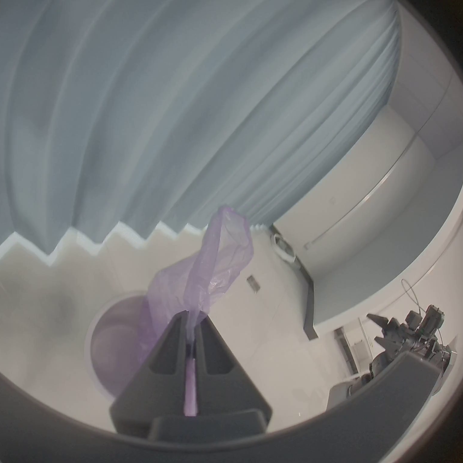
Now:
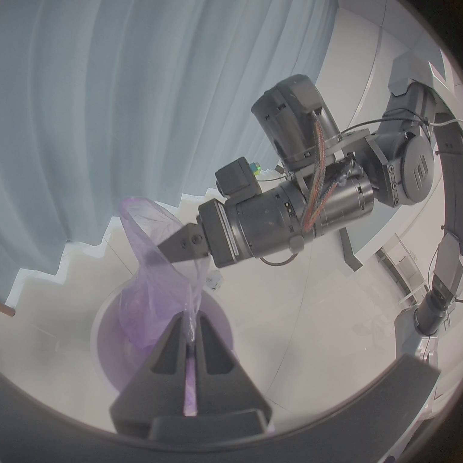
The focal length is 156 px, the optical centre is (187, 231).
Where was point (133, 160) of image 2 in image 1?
[161, 185]
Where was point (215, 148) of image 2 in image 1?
[227, 196]
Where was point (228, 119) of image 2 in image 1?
[248, 178]
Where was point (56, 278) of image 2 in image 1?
[46, 257]
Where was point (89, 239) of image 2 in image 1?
[93, 236]
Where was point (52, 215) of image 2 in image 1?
[70, 201]
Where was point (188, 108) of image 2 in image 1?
[223, 159]
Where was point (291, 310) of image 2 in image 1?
[244, 357]
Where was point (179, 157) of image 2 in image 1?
[196, 194]
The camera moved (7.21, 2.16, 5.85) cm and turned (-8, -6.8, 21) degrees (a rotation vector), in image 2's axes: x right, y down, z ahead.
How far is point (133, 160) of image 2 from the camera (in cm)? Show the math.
Match in image 1: (161, 185)
Lens distortion: too large to triangulate
Depth ≈ 43.2 cm
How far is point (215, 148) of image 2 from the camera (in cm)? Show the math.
Match in image 1: (227, 196)
Lens distortion: too large to triangulate
Depth ≈ 68.3 cm
